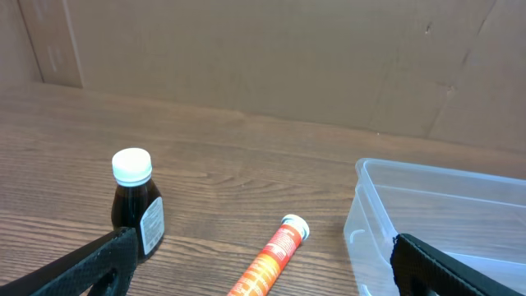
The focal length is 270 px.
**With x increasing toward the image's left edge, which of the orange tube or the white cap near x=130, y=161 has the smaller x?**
the orange tube

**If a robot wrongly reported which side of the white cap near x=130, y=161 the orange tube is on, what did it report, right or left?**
left

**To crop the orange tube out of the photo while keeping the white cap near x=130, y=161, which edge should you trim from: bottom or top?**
bottom

